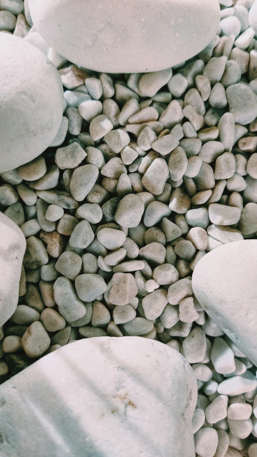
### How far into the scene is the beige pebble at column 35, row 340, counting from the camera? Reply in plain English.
Measured from the camera, the beige pebble at column 35, row 340 is 0.441 metres away.

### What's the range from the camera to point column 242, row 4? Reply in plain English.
Relative to the camera, point column 242, row 4 sits at a depth of 0.519 metres.

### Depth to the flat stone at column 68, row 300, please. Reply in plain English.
Seen from the camera, the flat stone at column 68, row 300 lies at a depth of 0.454 metres.

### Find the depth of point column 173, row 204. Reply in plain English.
The distance from the camera to point column 173, row 204 comes out to 0.473 metres.

